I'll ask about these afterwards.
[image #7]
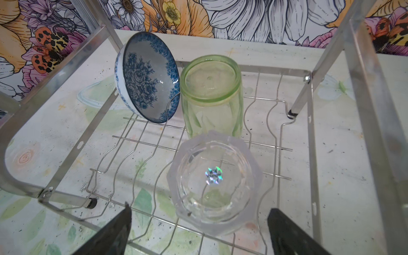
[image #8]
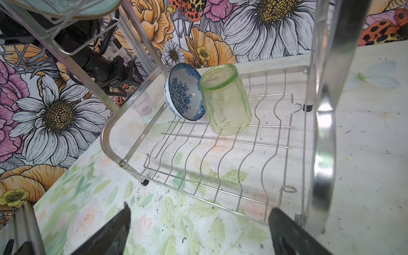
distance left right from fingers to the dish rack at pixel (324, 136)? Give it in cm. right: 9.0
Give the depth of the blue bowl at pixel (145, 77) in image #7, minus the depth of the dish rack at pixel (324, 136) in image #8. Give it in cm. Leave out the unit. 14.6
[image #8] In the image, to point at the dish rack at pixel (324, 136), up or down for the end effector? up
